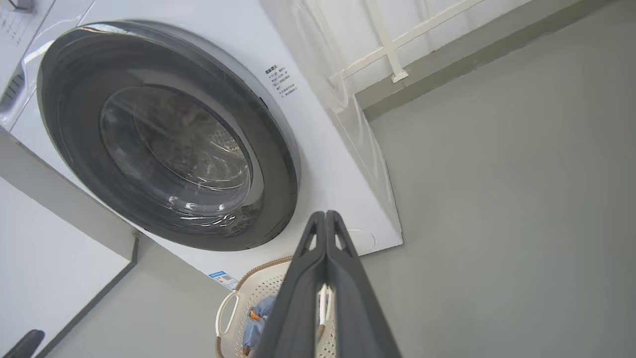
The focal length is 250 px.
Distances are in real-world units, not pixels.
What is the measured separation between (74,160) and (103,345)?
3.516ft

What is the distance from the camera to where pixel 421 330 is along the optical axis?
0.443 m

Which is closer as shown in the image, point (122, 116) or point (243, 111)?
point (243, 111)

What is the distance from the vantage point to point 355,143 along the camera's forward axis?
49.1 centimetres

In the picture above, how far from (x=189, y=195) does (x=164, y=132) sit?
0.156 m

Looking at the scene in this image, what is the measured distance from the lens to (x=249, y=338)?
1.730ft

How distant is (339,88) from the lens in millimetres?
570

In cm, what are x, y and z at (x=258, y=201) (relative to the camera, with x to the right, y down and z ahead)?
(-11.3, 4.5, 47.6)

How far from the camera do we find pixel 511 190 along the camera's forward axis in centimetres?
53.7

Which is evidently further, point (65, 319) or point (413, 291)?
point (65, 319)

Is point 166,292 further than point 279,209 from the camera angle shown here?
Yes

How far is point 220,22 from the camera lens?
1.018 ft

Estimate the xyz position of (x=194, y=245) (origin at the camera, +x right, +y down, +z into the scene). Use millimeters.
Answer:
(-293, 161, 587)

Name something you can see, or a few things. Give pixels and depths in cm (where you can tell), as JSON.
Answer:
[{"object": "cream basket", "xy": [243, 303], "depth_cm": 60.1}, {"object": "light blue printed clothes", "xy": [256, 322]}, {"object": "white washing machine", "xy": [318, 129], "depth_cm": 39.3}, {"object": "white railing", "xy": [392, 45], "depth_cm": 103.8}]

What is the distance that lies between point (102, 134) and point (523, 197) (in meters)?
0.847

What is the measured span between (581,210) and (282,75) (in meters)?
0.578

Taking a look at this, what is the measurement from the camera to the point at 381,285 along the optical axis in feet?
1.798

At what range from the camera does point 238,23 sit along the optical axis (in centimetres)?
30.9
